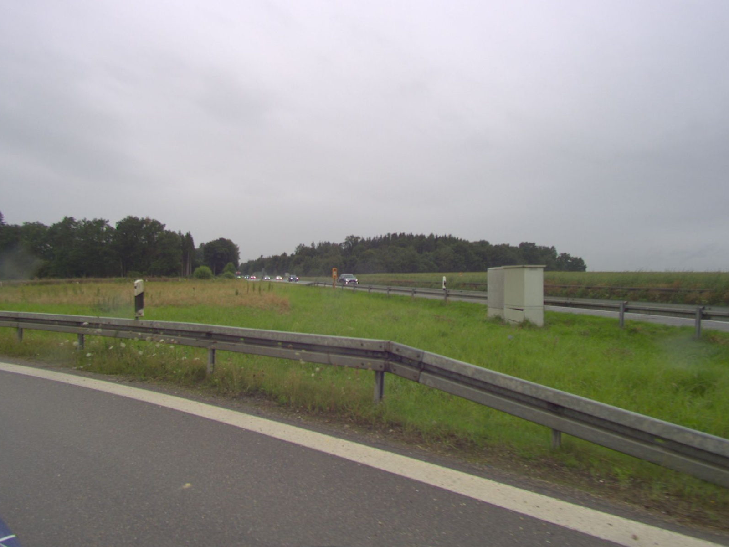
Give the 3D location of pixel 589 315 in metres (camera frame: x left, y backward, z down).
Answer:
(-6.73, -14.25, 1.21)

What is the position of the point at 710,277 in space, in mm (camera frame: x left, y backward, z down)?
(-17471, -24553, 180)

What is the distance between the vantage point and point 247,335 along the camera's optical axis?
947 centimetres

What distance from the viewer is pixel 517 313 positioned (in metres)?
13.2

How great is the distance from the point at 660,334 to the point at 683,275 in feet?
60.7

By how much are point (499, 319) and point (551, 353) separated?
5.88 metres

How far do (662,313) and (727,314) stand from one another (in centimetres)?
149

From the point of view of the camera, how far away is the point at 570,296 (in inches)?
568

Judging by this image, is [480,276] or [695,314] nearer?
[695,314]

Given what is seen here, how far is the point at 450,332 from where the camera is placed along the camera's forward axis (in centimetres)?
1080

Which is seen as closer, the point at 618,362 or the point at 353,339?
the point at 618,362

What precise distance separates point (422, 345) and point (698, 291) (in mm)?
21387

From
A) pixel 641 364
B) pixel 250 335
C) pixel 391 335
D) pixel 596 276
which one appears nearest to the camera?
pixel 641 364

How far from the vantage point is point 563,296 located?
14585 millimetres

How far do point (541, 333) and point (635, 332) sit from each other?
2310 mm

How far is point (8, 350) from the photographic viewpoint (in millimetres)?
7839

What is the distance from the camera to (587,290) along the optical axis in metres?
30.7

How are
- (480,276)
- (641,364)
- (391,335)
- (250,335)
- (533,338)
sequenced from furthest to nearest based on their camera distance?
(480,276) → (533,338) → (391,335) → (250,335) → (641,364)

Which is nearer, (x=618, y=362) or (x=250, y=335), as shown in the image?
(x=618, y=362)

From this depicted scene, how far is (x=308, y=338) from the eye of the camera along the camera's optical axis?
8992 millimetres

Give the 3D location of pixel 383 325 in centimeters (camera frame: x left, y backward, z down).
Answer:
(-48, -1210, 133)

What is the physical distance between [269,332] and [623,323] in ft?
29.8

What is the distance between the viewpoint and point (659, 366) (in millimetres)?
7114
